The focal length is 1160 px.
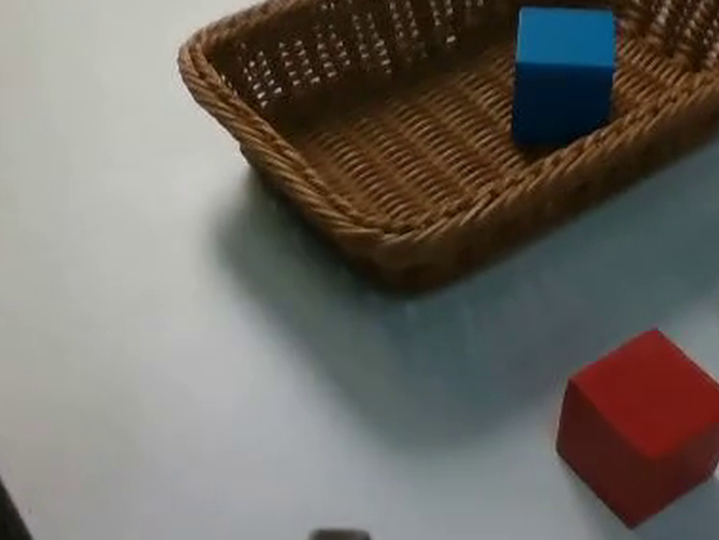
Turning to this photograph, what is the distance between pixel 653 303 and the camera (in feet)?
1.836

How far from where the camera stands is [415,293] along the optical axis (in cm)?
56.7

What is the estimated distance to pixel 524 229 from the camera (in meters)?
0.578

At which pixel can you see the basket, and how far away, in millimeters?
(375, 244), 504 millimeters

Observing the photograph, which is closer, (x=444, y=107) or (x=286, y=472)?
(x=286, y=472)

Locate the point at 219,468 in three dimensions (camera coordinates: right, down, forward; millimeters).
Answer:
(-60, 85, 497)

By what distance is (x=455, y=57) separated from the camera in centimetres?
69.1

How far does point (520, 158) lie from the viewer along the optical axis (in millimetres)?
624

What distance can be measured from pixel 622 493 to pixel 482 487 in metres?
0.060

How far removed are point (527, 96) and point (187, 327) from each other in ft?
0.699

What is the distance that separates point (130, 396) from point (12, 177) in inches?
6.77

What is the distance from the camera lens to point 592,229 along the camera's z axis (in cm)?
59.7

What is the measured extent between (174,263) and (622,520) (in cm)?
25.4

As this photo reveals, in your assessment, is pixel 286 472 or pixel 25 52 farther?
pixel 25 52

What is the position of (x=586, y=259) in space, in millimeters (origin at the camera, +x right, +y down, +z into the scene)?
(115, -5, 582)

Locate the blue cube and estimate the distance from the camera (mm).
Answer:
(563, 69), 590 mm

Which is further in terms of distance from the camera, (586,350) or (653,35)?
(653,35)

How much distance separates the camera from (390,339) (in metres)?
0.547

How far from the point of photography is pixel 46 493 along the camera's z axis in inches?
19.33
